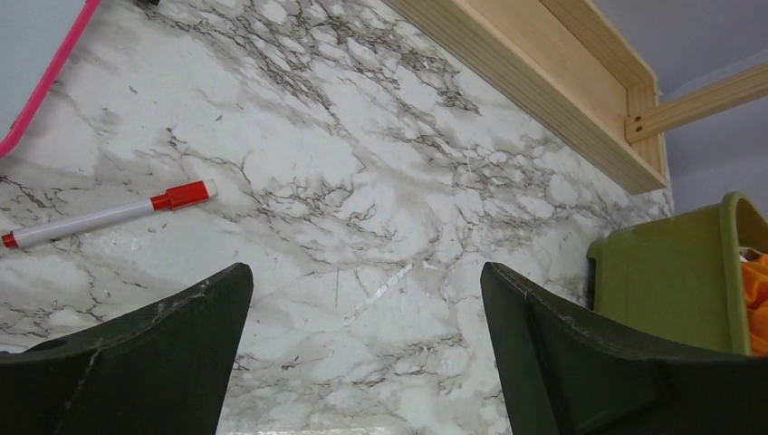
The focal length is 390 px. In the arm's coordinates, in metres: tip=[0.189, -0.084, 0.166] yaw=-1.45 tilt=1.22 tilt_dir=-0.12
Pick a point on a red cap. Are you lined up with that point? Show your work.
Red cap: at (188, 194)
Going straight down, the gripper lands at: (249, 300)
Gap right in the image ≈ -0.049 m
Gap up in the image ≈ 0.065 m
Image right, in the arm's axes = (cos(yaw), sin(yaw)) = (cos(-1.45), sin(-1.45)) = (0.121, -0.993)
Image up, in the arm's axes = (-sin(yaw), cos(yaw)) = (0.993, 0.121)
Move = gap right * image right + gap up * image up = -0.049 * (0.121, -0.993) + 0.065 * (0.993, 0.121) = (0.059, 0.057) m
Target = tip + move = (0.189, -0.084) + (0.059, 0.057) = (0.248, -0.027) m
Length of the move = sqrt(0.059^2 + 0.057^2) = 0.082 m
Lined up (within 0.02 m)? 0.082 >= 0.02, so no
